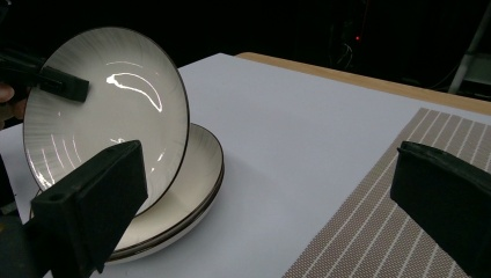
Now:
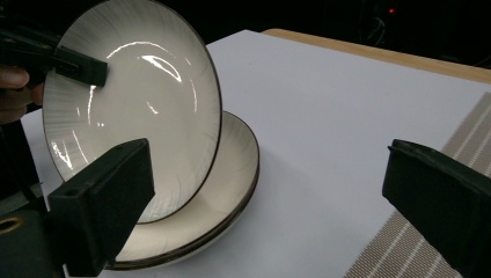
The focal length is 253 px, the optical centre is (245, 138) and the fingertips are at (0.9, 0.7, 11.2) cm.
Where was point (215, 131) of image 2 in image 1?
[184, 137]
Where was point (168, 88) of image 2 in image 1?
[142, 103]
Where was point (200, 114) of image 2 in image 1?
[170, 124]
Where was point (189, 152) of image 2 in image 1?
[159, 156]
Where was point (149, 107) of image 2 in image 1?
[125, 119]
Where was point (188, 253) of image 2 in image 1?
[157, 244]
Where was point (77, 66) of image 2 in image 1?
[60, 83]
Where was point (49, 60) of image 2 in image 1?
[35, 78]
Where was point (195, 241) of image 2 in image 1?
[163, 233]
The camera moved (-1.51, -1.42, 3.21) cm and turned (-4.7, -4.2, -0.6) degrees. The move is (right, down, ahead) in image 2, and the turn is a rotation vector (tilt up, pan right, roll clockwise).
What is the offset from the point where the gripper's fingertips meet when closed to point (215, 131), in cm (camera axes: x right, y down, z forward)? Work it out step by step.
Same point in image 1: (184, 137)
Lens distortion: small
Corrected for the turn = (184, 137) rotated by (4.7, 4.2, 0.6) degrees = (203, 116)
Parallax in y = 116 - 131 = -15 px
Pixels from centre = 116 - 138 = -22 px
Depth = (focal length * move down - pixels from centre * move ahead) / parallax = (253 * (-1.42) - (-22) * 3.21) / (-15) = (-359.26 - (-70.62)) / (-15) = -288.64 / (-15) = 19.2 cm
Right of the camera = (x - centre x) * depth / focal length = (215 - 245) * 19.2 / 253 = -2.3 cm
Down from the camera = (y - centre y) * depth / focal length = (131 - 138) * 19.2 / 253 = -0.5 cm
From the fingertips = (right, down, depth) - fingertips = (-2.3, -0.5, 19.2) - (0.9, 0.7, 11.2) = (-3.2, -1.2, 8.0) cm
Between the fingers? no
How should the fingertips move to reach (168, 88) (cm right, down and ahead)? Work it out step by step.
Same point in image 1: (142, 103)
Lens distortion: small
Corrected for the turn = (142, 103) rotated by (4.7, 4.2, 0.6) degrees = (162, 82)
Parallax in x = 162 - 168 = -6 px, too small to triangulate
Depth by eye ≈ 21.5 cm
Right of the camera = (x - centre x) * depth / focal length = (168 - 245) * 21.5 / 253 = -6.5 cm
Down from the camera = (y - centre y) * depth / focal length = (88 - 138) * 21.5 / 253 = -4.2 cm
From the fingertips = (right, down, depth) - fingertips = (-6.5, -4.2, 21.5) - (0.9, 0.7, 11.2) = (-7.4, -4.9, 10.3) cm
Between the fingers? no
